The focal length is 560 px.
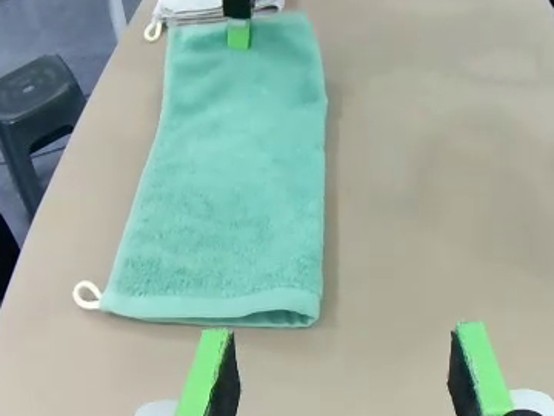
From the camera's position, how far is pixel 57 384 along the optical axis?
392 mm

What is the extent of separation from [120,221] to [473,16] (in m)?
0.520

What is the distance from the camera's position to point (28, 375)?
0.398 m

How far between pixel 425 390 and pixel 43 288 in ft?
1.053

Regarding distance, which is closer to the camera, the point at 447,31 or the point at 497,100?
the point at 497,100

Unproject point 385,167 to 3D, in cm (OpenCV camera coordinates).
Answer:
(10.0, -3.8, 51.2)

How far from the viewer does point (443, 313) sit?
1.337 ft

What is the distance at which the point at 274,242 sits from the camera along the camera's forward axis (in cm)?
46.3

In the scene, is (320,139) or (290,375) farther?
(320,139)

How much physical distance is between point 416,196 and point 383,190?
0.030 meters

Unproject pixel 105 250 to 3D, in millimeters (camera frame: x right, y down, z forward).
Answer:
(-151, 37, 474)

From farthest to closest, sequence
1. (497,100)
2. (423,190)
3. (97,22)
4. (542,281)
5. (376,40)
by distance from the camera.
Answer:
(97,22), (376,40), (497,100), (423,190), (542,281)

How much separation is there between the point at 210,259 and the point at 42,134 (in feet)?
3.921

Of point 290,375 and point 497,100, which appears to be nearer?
point 290,375

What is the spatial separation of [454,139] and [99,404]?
0.403 meters

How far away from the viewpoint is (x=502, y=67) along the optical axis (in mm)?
608

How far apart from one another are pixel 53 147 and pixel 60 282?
158.9cm

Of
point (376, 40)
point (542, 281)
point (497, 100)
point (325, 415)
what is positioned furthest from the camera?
point (376, 40)

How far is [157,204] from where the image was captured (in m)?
0.499

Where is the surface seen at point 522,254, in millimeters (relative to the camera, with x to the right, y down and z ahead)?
(205, 40, 436)

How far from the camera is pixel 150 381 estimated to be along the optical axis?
39.1cm

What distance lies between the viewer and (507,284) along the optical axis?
0.418 metres

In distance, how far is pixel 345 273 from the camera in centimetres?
44.0
